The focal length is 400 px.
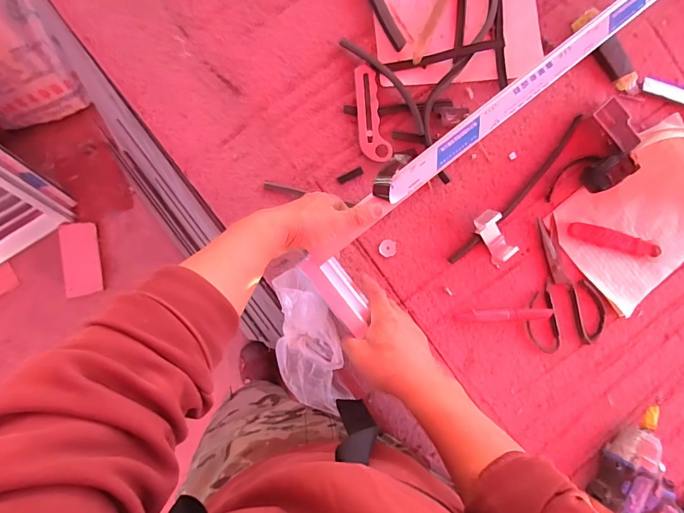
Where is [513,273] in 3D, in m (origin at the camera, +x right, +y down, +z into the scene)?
(0.250, 0.025, 0.587)

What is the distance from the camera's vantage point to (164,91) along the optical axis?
20.17 inches

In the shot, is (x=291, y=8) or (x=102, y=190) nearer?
(x=291, y=8)

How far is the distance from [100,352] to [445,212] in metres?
0.46

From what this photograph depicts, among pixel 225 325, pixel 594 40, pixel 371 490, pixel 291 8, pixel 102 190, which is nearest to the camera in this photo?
pixel 371 490

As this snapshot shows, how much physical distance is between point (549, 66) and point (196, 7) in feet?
1.46

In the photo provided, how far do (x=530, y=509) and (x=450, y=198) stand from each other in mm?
384

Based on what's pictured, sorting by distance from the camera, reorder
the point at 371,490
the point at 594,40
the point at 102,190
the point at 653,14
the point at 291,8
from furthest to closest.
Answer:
the point at 102,190 > the point at 653,14 > the point at 291,8 > the point at 594,40 > the point at 371,490

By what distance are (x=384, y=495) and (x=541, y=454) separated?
0.47m

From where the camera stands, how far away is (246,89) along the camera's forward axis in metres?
0.53

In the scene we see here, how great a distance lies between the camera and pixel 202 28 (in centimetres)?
52.1

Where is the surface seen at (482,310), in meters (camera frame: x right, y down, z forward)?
(0.202, 0.078, 0.577)

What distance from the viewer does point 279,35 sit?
20.93 inches

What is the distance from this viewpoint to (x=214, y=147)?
20.80 inches

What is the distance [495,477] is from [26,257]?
1.37m

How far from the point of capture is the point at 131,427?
0.766 feet

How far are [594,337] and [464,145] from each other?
365 millimetres

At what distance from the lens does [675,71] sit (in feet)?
2.01

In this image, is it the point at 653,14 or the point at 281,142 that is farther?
the point at 653,14

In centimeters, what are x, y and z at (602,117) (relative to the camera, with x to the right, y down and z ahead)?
(38.5, -20.5, 59.4)

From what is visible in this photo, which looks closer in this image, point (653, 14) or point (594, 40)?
point (594, 40)

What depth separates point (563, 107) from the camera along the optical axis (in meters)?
0.59

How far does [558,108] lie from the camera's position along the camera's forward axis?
586mm
